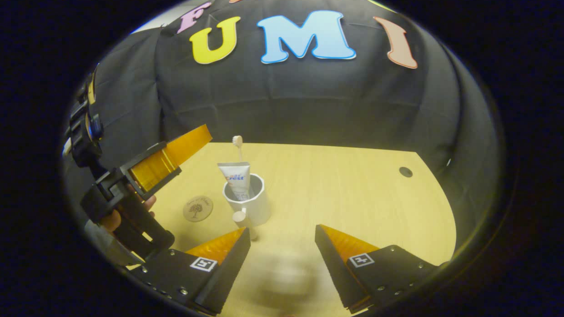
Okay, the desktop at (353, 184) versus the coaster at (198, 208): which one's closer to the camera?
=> coaster
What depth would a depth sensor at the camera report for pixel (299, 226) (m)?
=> 0.260
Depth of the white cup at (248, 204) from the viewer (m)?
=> 0.224
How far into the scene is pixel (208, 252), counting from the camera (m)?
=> 0.080
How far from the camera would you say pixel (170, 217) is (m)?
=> 0.268
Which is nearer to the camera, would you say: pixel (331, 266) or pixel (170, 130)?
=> pixel (331, 266)
